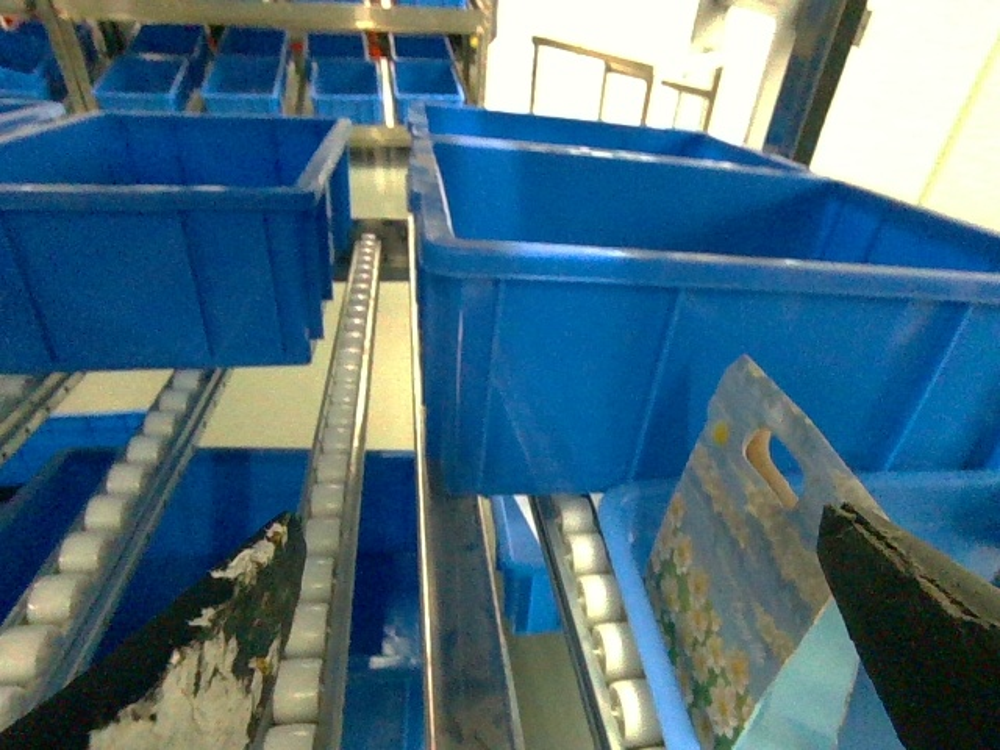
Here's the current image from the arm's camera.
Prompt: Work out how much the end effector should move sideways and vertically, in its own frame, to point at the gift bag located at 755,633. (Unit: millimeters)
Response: 89 millimeters right and 147 millimeters down

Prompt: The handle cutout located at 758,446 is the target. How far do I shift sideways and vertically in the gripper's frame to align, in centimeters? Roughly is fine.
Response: 10 centimeters right and 9 centimeters down

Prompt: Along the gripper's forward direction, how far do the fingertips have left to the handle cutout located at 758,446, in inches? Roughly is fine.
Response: 6 inches

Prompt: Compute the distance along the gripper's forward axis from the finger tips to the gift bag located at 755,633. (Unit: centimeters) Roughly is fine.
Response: 9 centimeters

